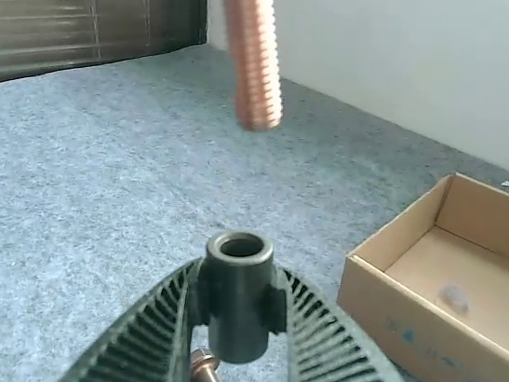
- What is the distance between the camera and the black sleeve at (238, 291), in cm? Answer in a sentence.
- The black sleeve at (238, 291) is at a depth of 10.7 cm.
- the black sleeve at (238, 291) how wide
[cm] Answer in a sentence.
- To grasp the black sleeve at (238, 291), the gripper must open about 2.3 cm.
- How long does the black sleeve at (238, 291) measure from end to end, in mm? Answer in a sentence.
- The overall length of the black sleeve at (238, 291) works out to 37 mm.
